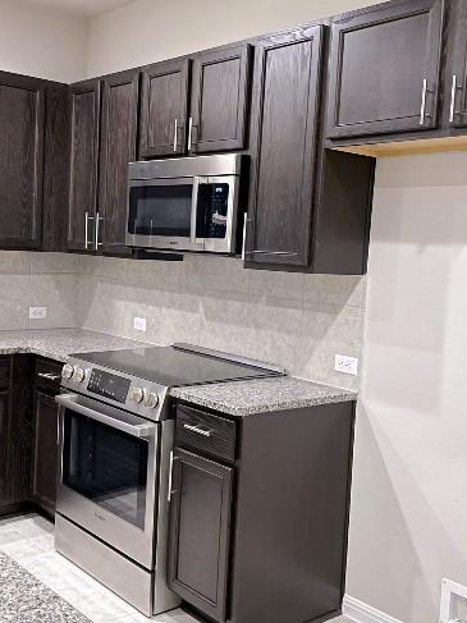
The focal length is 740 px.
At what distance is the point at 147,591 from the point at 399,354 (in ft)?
4.66

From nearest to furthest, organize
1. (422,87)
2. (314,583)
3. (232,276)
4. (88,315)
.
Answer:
(422,87), (314,583), (232,276), (88,315)

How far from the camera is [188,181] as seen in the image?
330 cm

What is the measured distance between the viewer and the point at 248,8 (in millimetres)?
3535

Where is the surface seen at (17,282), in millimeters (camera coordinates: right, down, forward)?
(-1315, -179, 4429)

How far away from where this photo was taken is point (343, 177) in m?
2.94

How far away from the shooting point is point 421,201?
2882 mm

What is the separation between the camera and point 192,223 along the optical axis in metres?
3.29

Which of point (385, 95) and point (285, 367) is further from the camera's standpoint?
point (285, 367)

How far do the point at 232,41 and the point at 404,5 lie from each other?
1.26m

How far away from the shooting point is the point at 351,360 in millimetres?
3138

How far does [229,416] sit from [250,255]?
0.72m

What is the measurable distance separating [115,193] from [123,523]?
5.55 feet

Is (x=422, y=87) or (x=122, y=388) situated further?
(x=122, y=388)

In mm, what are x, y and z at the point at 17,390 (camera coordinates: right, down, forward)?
(-1156, 424, 3898)

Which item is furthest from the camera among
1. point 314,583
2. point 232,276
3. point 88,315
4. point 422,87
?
point 88,315

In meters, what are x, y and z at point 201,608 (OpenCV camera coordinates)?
(-0.13, 1.17, 2.91)

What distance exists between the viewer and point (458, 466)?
9.15 ft

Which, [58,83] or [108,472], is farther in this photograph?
[58,83]

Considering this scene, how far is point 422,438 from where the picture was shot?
291 cm

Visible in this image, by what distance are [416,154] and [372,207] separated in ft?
0.93

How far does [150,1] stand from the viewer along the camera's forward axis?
410 cm

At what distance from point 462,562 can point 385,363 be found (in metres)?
0.80
